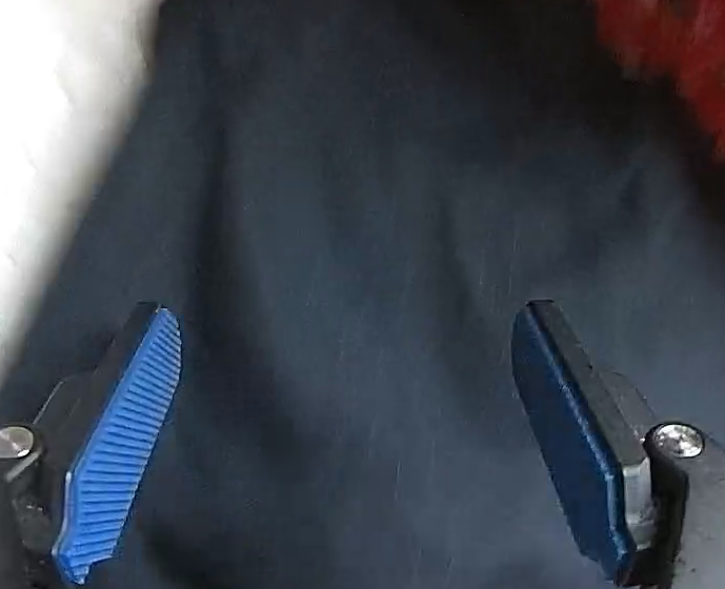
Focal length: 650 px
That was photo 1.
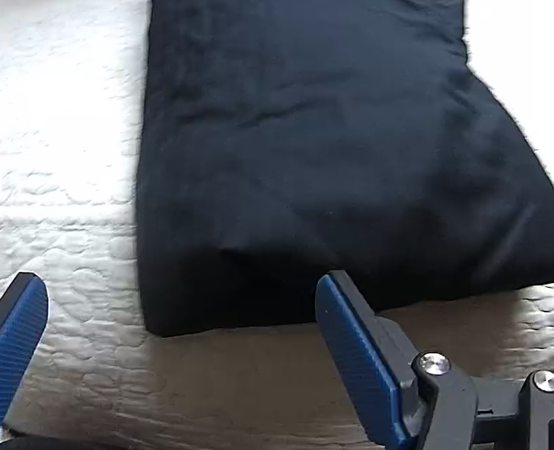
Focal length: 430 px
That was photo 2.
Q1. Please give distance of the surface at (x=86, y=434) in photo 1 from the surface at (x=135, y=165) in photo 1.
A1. roughly 11.4 cm

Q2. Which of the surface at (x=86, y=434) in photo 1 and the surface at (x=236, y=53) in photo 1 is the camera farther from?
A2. the surface at (x=236, y=53) in photo 1

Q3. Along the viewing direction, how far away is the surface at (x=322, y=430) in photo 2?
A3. roughly 21.9 cm

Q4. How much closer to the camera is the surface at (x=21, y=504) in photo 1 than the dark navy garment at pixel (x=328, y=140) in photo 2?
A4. 13.0 cm

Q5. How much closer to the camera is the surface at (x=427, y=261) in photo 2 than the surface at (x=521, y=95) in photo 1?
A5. 7.2 cm

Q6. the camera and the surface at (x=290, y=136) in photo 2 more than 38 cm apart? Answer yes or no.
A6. no

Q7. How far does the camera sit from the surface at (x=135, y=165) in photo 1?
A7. roughly 18.0 cm

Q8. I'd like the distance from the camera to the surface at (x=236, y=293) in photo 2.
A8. roughly 19.0 cm

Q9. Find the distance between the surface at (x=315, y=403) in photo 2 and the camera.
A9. roughly 22.1 cm

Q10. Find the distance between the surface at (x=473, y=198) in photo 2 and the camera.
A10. roughly 19.5 cm

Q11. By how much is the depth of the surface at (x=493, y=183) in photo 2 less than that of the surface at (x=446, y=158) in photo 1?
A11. 3.4 cm

